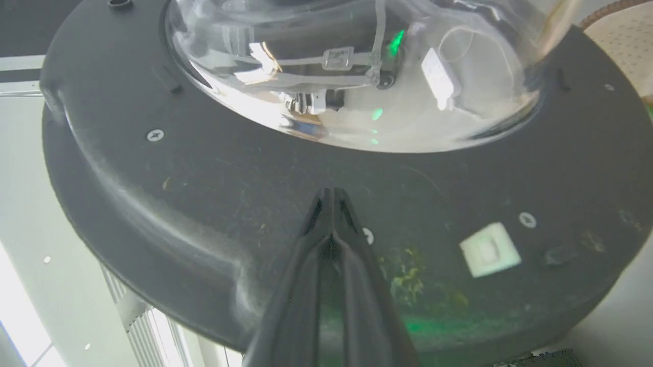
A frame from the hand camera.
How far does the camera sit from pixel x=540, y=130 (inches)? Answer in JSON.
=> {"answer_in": 6.2}
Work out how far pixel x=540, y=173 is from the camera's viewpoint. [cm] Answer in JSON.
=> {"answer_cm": 14.1}
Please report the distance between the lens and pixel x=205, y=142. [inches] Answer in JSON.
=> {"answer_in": 5.3}
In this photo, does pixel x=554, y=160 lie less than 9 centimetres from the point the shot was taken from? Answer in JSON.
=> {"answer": false}
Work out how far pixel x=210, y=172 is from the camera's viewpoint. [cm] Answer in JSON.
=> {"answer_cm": 12.7}
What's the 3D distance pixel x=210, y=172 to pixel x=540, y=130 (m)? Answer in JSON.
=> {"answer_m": 0.202}
